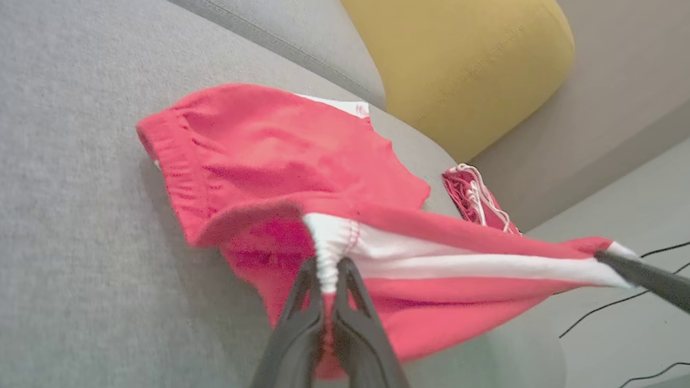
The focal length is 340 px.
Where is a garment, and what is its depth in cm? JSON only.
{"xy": [445, 264], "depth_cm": 14.7}
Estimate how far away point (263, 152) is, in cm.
22.7
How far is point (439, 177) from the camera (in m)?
0.510
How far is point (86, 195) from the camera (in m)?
0.158
